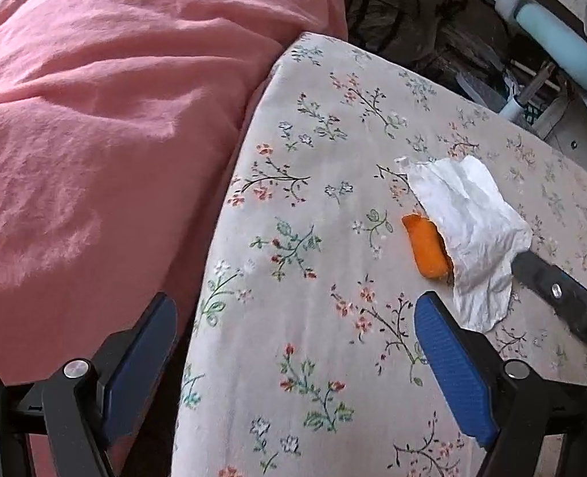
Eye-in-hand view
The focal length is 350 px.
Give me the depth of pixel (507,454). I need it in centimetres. 4.8 centimetres
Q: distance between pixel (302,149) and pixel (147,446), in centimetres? 22.3 centimetres
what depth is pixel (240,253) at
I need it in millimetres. 197 millimetres
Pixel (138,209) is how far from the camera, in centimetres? 18.6 centimetres
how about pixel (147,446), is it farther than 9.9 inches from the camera No
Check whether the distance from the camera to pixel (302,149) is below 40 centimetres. Yes
